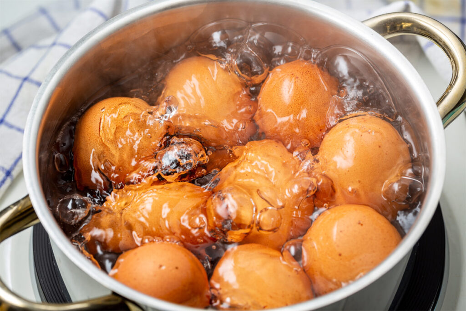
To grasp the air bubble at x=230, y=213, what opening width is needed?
0.9in

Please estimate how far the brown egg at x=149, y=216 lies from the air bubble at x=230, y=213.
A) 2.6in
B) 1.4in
B)

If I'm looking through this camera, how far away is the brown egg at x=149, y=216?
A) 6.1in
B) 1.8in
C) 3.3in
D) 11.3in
D)

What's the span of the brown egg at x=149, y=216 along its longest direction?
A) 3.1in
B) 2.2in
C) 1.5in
B)

